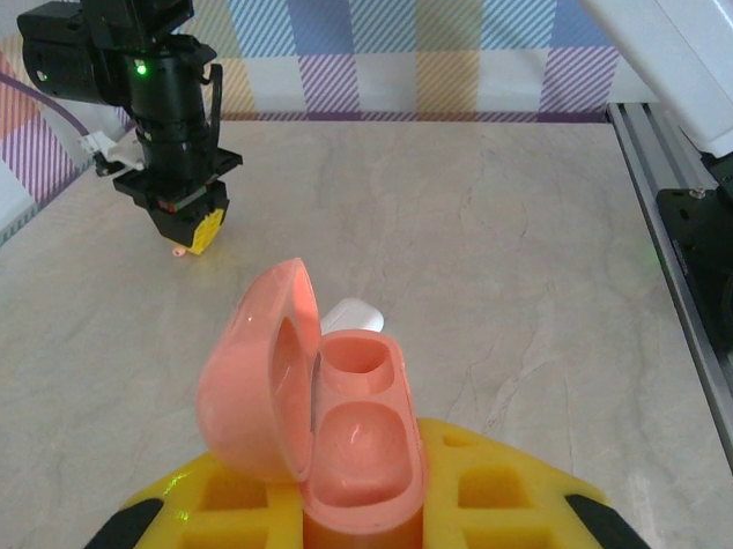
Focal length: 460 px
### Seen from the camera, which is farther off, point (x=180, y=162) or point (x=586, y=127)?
Point (x=586, y=127)

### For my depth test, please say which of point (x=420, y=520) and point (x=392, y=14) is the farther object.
Point (x=392, y=14)

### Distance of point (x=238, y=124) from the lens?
0.691 metres

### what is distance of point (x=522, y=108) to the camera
0.657 metres

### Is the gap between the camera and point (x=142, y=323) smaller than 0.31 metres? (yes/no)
No

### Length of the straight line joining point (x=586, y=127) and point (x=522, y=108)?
0.104 metres

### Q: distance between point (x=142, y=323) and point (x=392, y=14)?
0.500 metres

